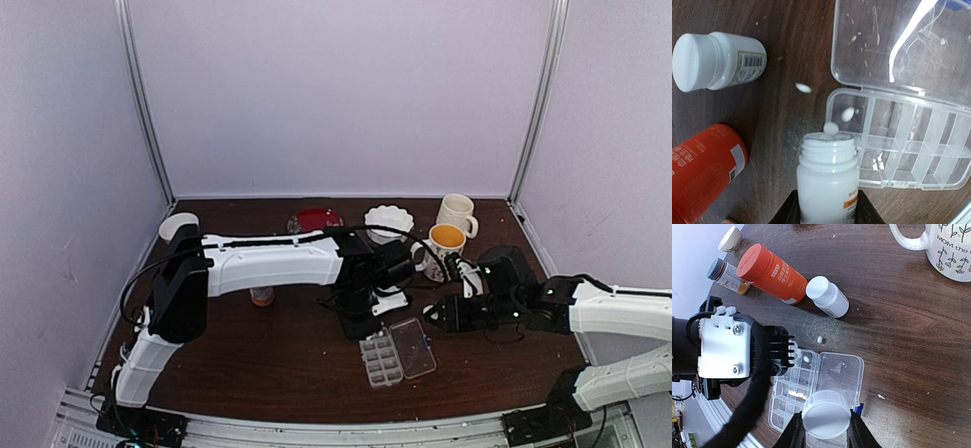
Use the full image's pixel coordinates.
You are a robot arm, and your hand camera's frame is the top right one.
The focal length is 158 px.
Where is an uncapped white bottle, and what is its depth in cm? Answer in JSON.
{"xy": [827, 173], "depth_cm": 6.4}
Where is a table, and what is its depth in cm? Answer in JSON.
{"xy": [789, 37], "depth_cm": 9.7}
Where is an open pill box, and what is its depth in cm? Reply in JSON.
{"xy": [896, 154], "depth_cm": 11.0}
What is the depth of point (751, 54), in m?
0.083
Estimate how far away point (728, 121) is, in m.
0.128
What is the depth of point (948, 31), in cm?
7.7
